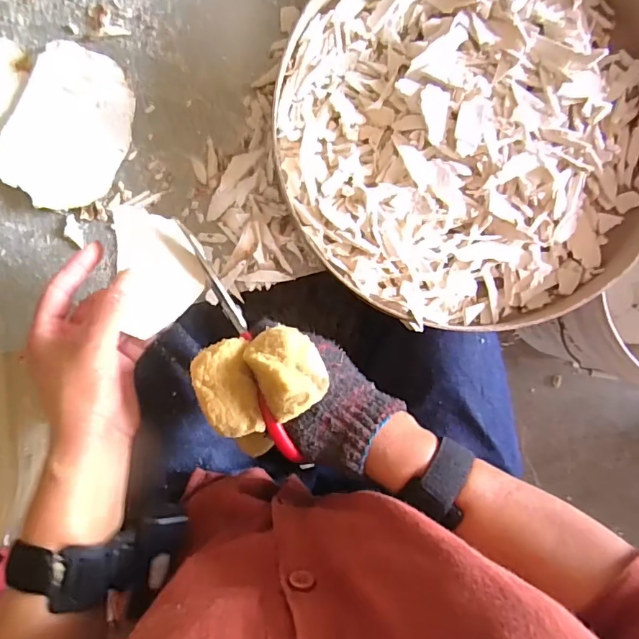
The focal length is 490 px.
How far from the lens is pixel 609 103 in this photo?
374mm

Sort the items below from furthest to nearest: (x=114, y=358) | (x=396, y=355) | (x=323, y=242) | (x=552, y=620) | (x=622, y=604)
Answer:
(x=396, y=355)
(x=323, y=242)
(x=114, y=358)
(x=622, y=604)
(x=552, y=620)

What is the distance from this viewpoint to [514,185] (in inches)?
15.04

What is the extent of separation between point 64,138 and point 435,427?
0.388 m

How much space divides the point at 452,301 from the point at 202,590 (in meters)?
0.269

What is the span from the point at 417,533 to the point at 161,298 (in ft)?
0.727

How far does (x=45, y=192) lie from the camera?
0.387 m

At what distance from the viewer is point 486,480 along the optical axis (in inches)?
11.95

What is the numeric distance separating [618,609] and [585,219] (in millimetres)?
271

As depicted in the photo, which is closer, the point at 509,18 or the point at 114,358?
the point at 114,358

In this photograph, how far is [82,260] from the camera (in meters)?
0.340

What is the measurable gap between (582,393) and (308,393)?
0.800m

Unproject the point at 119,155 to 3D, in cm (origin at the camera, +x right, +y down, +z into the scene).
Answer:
(-16.4, -13.4, 39.0)

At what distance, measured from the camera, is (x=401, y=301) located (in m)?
0.385

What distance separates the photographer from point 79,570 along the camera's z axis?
0.282 meters

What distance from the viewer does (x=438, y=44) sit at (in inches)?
14.44

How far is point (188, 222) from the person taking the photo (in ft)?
1.312

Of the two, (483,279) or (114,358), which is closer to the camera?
(114,358)

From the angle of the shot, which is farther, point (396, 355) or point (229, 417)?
point (396, 355)

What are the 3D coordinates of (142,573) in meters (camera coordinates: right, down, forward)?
(-0.115, 0.165, 0.318)

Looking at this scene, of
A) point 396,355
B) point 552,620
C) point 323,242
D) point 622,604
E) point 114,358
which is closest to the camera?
point 552,620

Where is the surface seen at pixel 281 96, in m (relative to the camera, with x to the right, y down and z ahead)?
(-0.030, -0.173, 0.374)

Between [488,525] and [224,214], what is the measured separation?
0.952 feet
